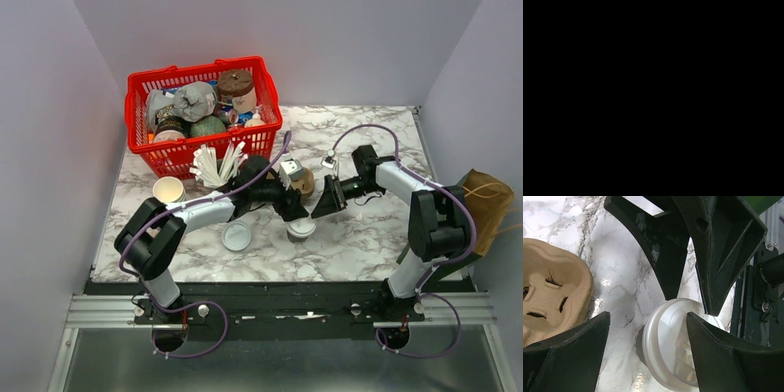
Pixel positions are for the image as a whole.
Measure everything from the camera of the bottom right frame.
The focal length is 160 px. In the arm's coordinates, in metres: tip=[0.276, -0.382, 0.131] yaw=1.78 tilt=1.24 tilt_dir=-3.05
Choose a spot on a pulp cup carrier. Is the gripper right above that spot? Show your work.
Pulp cup carrier: pixel (547, 298)
Where the gripper would land: (647, 316)
Gap right in the image: about -0.109 m
Gap up in the image: about 0.032 m
Image right, in the arm's axes = (cos(yaw), sin(yaw)) = (cos(1.78), sin(1.78)) = (-0.208, 0.978)
Image up, in the arm's axes = (-sin(yaw), cos(yaw)) = (-0.978, -0.208)
Move = gap right * image right + gap up * image up = -0.109 * (-0.208, 0.978) + 0.032 * (-0.978, -0.208) = (-0.009, -0.113) m
Goal = tip + move = (0.276, -0.382) + (-0.009, -0.113) = (0.267, -0.495) m
Length of the move = sqrt((-0.009)^2 + (-0.113)^2) = 0.113 m
Lined up (within 0.02 m)? 0.113 >= 0.02, so no
